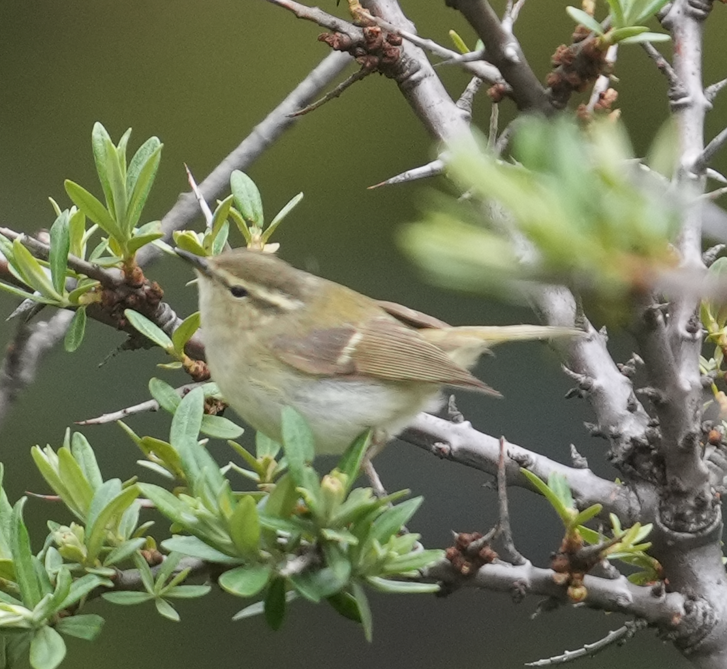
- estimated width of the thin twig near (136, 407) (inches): 0.1
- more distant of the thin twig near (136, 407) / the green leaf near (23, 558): thin twig
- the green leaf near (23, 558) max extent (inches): 0.9
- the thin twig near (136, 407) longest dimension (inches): 1.4
